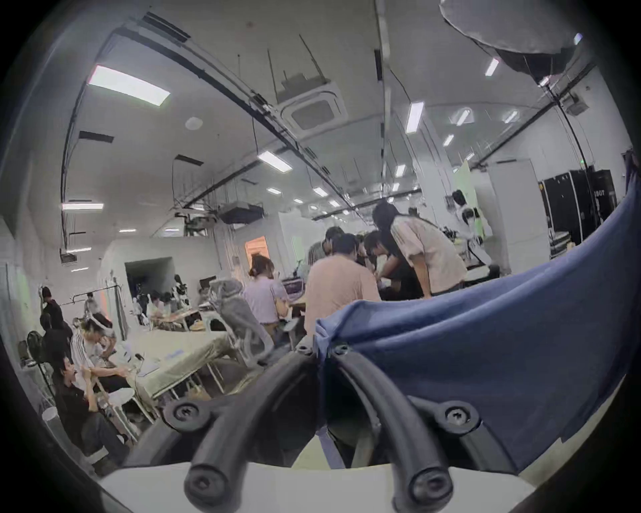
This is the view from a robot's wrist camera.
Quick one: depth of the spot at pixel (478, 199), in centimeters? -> Around 248.1 cm.
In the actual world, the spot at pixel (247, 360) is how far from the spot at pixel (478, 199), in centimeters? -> About 401.6 cm.
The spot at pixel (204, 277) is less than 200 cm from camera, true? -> No
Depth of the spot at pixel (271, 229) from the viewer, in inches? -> It's about 242.9 in away.
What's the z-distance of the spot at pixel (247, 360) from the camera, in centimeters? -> Depth: 135.2 cm.
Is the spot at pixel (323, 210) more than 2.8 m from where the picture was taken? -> Yes
